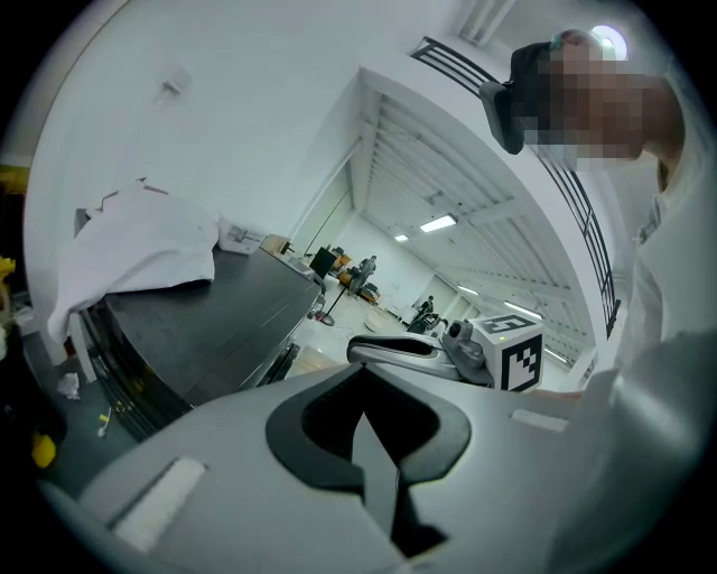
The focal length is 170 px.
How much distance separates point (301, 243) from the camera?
10.829 ft

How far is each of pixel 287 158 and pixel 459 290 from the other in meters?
5.559

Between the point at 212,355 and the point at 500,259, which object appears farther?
the point at 500,259

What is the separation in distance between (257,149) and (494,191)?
2.408 metres

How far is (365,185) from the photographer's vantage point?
12.333 feet

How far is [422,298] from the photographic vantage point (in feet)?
17.031

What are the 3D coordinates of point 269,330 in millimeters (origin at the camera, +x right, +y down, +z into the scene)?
(-167, 84, 280)

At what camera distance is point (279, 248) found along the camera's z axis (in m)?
1.994

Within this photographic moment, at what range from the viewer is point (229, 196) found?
0.847 metres

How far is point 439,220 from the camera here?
8.417 feet

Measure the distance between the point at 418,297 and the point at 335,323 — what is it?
120.61 inches

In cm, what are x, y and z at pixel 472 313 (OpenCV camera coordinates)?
(370.9, 99.4, 508.7)

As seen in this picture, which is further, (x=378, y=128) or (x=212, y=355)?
(x=378, y=128)

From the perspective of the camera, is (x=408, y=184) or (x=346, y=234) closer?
(x=408, y=184)

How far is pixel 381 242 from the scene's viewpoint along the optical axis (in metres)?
5.182

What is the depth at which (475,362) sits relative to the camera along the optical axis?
0.148m

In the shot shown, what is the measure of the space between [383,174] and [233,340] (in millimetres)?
3541
